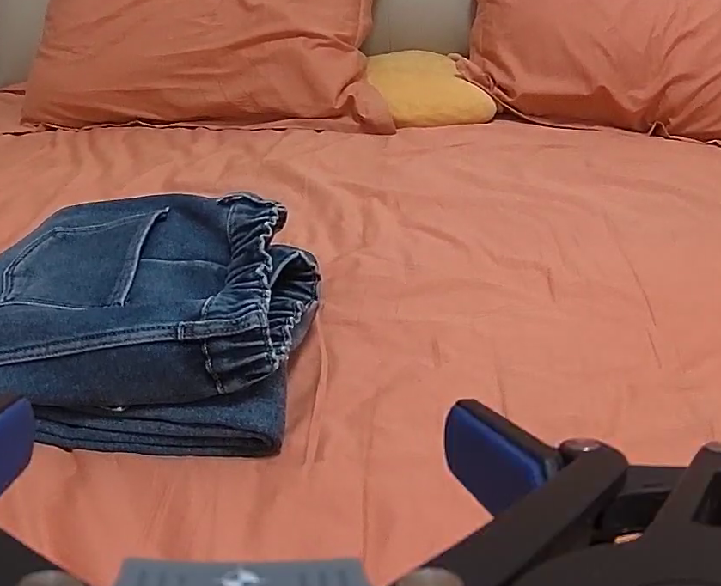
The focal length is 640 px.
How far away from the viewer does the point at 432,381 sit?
46.0 cm

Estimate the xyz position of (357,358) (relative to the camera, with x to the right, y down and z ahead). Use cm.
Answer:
(-0.1, 4.9, 48.0)

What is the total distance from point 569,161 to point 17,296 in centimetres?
68.7

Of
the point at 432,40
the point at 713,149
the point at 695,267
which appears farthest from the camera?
the point at 432,40

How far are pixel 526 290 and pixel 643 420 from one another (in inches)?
7.04

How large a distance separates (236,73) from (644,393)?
75.6 centimetres

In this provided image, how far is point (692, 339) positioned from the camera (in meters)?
0.490

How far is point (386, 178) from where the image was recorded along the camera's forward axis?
766 millimetres

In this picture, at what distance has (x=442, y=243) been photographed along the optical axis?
63.6 cm

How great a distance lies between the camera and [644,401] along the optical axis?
43.1 centimetres

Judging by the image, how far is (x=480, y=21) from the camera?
100.7 centimetres

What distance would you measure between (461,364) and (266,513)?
18.9 cm

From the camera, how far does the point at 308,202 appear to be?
2.372ft

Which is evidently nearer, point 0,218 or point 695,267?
point 695,267

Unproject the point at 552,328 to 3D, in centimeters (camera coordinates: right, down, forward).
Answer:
(15.8, 3.0, 51.0)

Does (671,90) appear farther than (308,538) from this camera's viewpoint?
Yes

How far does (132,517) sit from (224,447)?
7.5 cm

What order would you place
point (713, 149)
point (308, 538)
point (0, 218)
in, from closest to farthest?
point (308, 538) < point (0, 218) < point (713, 149)

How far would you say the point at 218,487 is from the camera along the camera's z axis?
0.372 m

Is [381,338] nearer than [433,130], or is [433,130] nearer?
[381,338]

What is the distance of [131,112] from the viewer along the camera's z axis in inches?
38.53

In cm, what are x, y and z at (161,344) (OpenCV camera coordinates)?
(-11.8, 3.1, 37.3)

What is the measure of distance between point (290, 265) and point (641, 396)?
0.909ft
